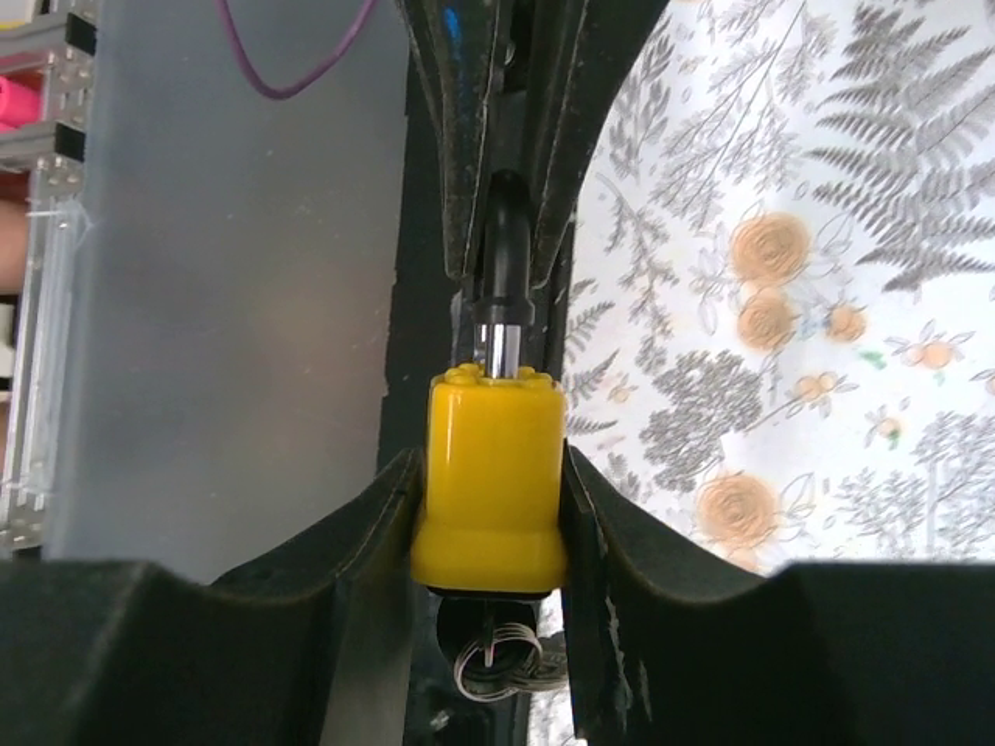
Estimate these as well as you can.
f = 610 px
Okay, and how long is the plastic-cased yellow padlock in inches? Answer in a sentence.
The longest visible dimension of the plastic-cased yellow padlock is 1.4 inches.
Jaw opening for the plastic-cased yellow padlock in inches? Answer in a sentence.
Edge to edge, the plastic-cased yellow padlock spans 0.9 inches.
Looking at this photo, what's the depth of the plastic-cased yellow padlock in inches? Answer in a sentence.
Seen from the camera, the plastic-cased yellow padlock lies at a depth of 4.1 inches.
